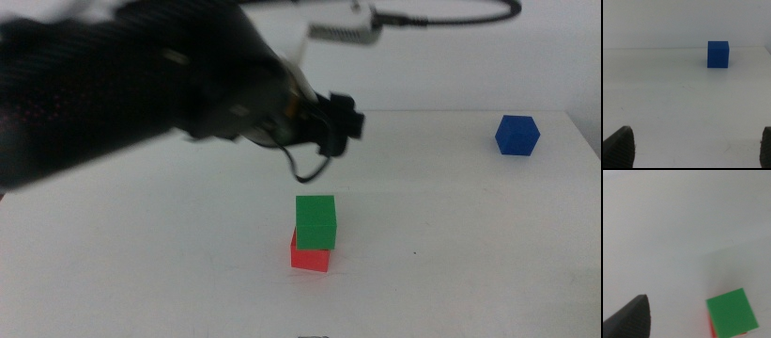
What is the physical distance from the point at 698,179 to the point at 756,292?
0.899 ft

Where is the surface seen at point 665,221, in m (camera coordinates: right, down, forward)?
(-0.042, -0.065, 0.434)

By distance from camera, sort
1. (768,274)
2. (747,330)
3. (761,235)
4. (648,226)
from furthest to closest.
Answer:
(648,226) > (761,235) > (768,274) > (747,330)

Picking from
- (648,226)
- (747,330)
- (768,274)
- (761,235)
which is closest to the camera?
(747,330)

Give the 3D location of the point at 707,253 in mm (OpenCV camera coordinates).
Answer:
(39, 0, 392)

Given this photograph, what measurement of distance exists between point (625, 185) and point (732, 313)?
381 mm

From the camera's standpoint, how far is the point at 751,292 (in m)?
0.351

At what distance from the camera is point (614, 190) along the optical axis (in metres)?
0.482

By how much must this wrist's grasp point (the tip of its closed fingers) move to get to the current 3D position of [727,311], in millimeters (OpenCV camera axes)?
(28, 35, 114)

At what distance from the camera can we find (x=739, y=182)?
1.469 ft

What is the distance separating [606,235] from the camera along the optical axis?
0.437 meters

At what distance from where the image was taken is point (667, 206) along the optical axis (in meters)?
0.449

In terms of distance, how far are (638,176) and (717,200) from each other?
18.8cm

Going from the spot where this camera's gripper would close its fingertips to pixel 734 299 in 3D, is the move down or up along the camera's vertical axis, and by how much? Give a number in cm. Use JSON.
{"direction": "down", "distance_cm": 2.3}

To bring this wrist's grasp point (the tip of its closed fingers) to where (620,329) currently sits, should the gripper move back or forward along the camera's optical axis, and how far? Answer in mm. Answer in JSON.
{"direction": "back", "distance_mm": 32}

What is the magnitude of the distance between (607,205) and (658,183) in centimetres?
11.5

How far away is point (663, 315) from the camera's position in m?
0.358

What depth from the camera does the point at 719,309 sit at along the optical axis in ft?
0.766

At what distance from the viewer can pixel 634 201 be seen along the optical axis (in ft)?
1.524

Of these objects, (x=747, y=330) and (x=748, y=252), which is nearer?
(x=747, y=330)

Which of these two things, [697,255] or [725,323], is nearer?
[725,323]

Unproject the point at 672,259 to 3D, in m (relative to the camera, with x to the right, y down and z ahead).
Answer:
(-0.026, 0.011, 0.397)

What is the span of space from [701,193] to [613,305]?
0.278 meters

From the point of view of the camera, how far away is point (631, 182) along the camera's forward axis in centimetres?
48.6

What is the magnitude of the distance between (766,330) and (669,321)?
0.158 m

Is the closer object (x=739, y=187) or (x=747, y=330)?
(x=747, y=330)

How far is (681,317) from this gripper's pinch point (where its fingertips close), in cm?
24.8
